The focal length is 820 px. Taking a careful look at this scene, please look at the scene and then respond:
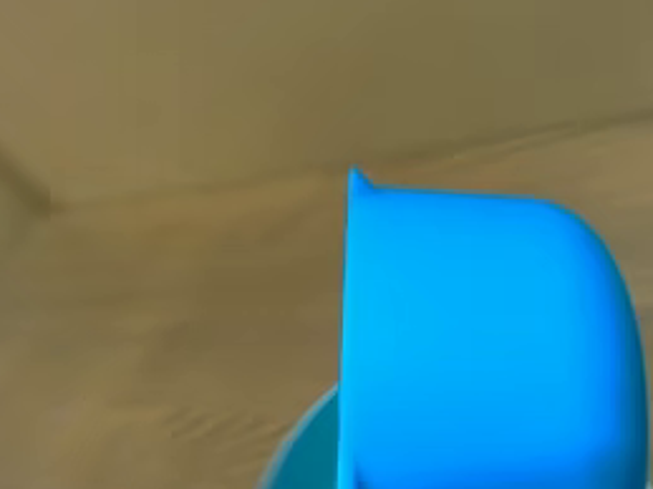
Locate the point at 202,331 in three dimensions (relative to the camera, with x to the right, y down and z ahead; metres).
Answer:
(-0.100, 0.072, 0.677)

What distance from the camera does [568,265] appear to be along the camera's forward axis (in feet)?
0.38

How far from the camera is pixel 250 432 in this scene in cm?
56.1

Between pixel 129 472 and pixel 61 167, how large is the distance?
0.45 meters

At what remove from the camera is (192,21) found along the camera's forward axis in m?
0.67

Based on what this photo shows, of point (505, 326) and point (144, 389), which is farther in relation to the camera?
point (144, 389)

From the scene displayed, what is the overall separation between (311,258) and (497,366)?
557 mm

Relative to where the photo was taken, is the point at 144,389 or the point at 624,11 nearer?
the point at 624,11

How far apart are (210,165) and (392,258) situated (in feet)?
2.32

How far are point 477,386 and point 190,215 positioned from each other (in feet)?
2.42

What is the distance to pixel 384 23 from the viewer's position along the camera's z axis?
1.916ft

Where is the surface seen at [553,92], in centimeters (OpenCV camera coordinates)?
(15.8, -10.5, 56.5)

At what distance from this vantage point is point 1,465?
28.23 inches

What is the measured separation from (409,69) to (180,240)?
30.9 cm

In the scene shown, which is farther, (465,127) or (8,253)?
(8,253)

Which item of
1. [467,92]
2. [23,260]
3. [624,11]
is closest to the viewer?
[624,11]

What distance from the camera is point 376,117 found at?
0.66 m

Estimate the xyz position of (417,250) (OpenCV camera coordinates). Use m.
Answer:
(0.013, 0.001, 0.117)

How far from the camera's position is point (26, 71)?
817 millimetres

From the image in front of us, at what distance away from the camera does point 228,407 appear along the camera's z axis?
59.3cm

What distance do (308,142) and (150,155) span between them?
0.20 meters

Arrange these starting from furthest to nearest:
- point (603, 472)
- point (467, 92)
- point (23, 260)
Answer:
point (23, 260) → point (467, 92) → point (603, 472)

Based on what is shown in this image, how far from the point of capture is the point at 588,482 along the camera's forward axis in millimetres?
97
